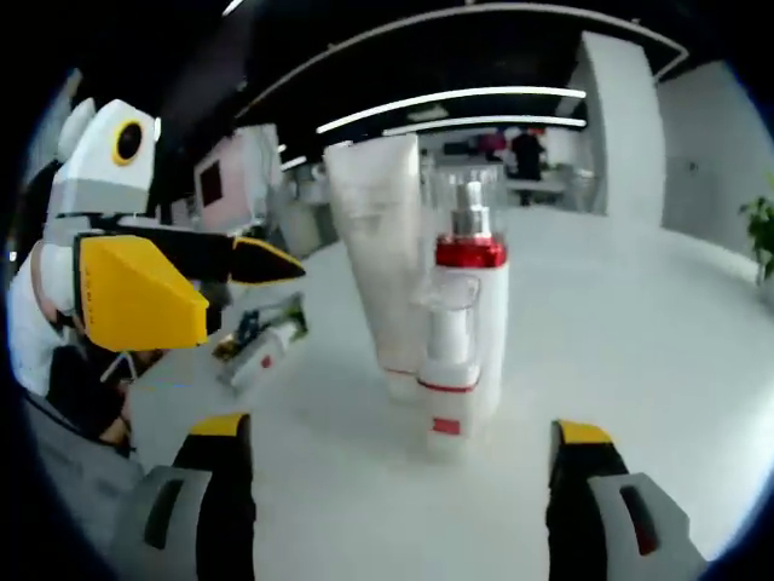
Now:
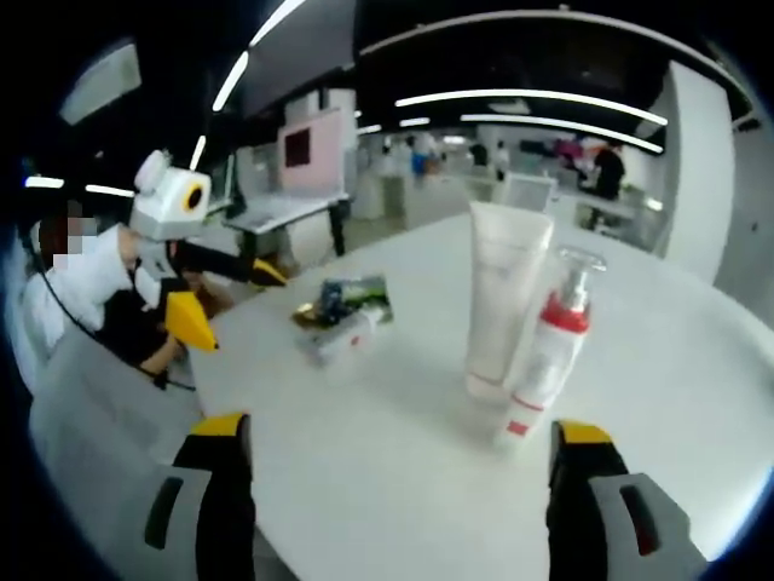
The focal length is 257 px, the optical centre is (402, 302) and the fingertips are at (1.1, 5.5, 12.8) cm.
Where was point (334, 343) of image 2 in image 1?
[245, 368]
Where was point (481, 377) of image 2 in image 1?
[395, 369]
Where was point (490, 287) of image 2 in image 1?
[365, 246]
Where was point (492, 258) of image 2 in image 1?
[357, 207]
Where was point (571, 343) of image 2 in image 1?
[486, 285]
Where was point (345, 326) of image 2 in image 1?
[253, 347]
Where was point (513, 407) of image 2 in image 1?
[433, 397]
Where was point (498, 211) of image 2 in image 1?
[349, 148]
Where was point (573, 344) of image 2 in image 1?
[491, 288]
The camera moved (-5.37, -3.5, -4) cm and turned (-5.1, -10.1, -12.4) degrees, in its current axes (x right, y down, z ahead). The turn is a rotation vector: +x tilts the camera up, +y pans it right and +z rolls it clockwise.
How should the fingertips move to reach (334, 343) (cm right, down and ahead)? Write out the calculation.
In image 1: (245, 368)
Lens distortion: too large to triangulate
Depth ~ 29.8 cm
Right of the camera ~ -8.1 cm
Down from the camera ~ 4.9 cm
Offset = (right, down, depth) - fingertips = (-8.1, 4.9, 29.8) - (1.1, 5.5, 12.8) = (-9.2, -0.6, 17.0) cm
Between the fingers? no
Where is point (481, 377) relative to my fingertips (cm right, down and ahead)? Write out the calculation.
In image 1: (395, 369)
Lens distortion: too large to triangulate
Depth ~ 22.7 cm
Right of the camera ~ 7.4 cm
Down from the camera ~ 7.0 cm
Offset = (right, down, depth) - fingertips = (7.4, 7.0, 22.7) - (1.1, 5.5, 12.8) = (6.3, 1.5, 9.9) cm
Between the fingers? no
